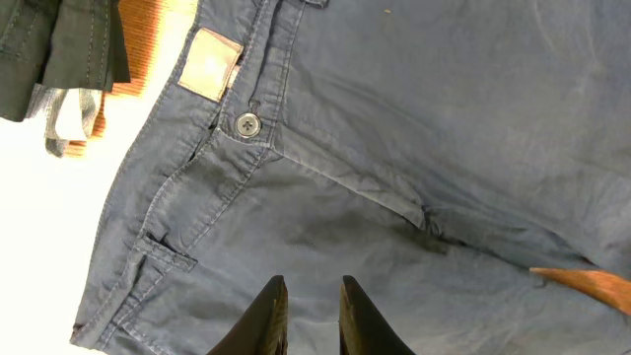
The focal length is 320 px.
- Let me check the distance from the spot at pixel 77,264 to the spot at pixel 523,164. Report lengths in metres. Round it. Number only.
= 0.36
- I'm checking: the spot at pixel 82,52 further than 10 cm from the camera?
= Yes
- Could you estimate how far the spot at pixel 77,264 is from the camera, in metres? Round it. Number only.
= 0.23
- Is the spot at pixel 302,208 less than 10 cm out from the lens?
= No
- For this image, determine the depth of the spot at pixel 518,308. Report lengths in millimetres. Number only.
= 285
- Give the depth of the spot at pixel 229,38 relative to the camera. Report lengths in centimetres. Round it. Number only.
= 22
